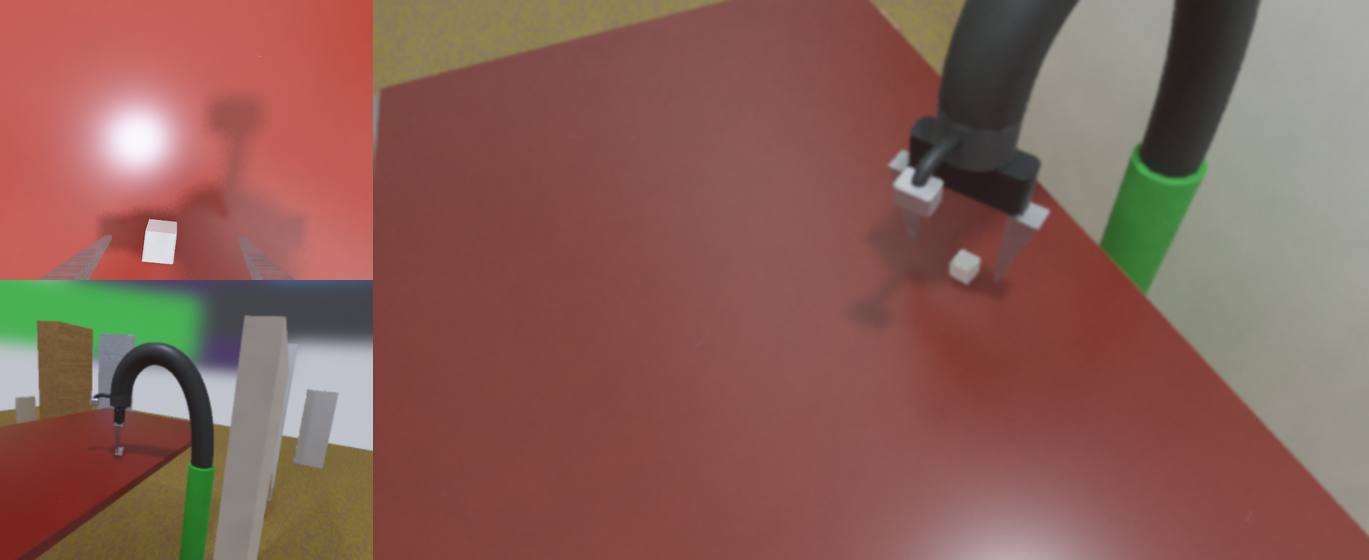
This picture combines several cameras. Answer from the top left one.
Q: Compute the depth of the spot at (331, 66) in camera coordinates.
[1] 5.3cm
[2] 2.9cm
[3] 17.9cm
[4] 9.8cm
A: 3
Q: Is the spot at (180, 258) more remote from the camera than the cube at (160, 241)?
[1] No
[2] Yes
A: 2
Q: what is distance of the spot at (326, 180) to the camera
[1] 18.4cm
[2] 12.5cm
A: 1
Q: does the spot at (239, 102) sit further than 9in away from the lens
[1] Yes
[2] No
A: 2
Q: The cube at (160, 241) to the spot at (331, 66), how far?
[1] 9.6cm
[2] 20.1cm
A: 2
